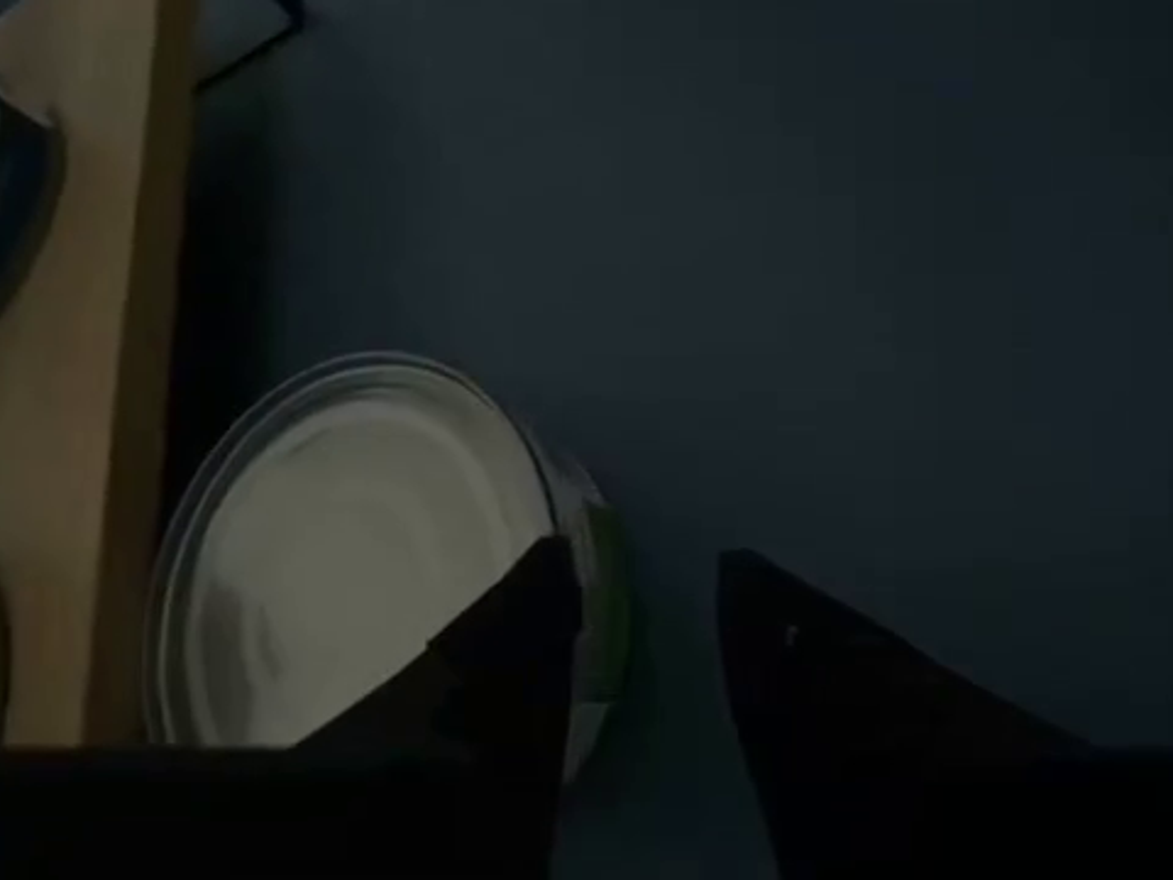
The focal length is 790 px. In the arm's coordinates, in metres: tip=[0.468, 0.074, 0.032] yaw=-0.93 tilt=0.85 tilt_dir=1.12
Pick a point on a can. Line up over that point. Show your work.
Can: pixel (377, 490)
Where the gripper would land: (707, 608)
Offset right in the picture ≈ -0.045 m
Offset up in the picture ≈ 0.018 m
Picture right, in the arm's axes = (cos(yaw), sin(yaw)) = (cos(-0.93), sin(-0.93)) = (0.598, -0.802)
Picture up, in the arm's axes = (-sin(yaw), cos(yaw)) = (0.802, 0.598)
Move = offset right · picture right + offset up · picture up = -0.045 · (0.598, -0.802) + 0.018 · (0.802, 0.598) = (-0.012, 0.047) m
Goal = tip + move = (0.468, 0.074) + (-0.012, 0.047) = (0.456, 0.121) m
Length of the move = √((-0.012)² + 0.047²) = 0.049 m
Lined up to begin with (within 0.02 m)? 0.049 ≥ 0.02, so no
